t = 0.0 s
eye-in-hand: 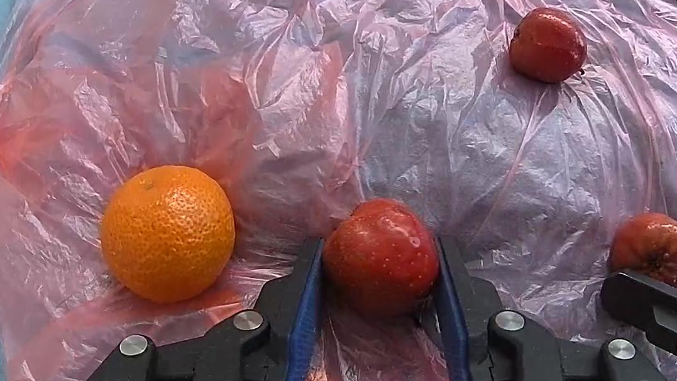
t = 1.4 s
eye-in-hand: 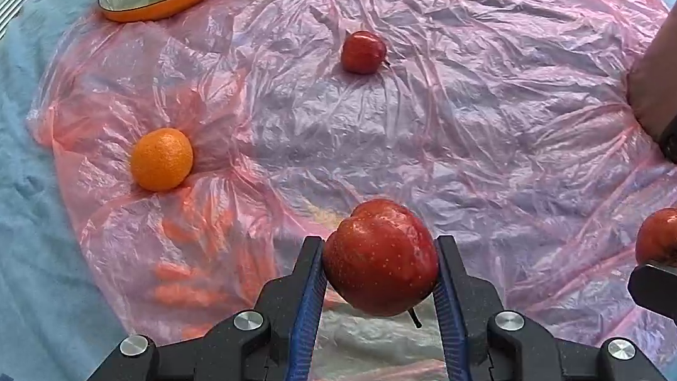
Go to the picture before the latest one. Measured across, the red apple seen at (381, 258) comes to 3.1 centimeters.
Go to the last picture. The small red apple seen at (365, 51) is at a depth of 29.0 centimeters.
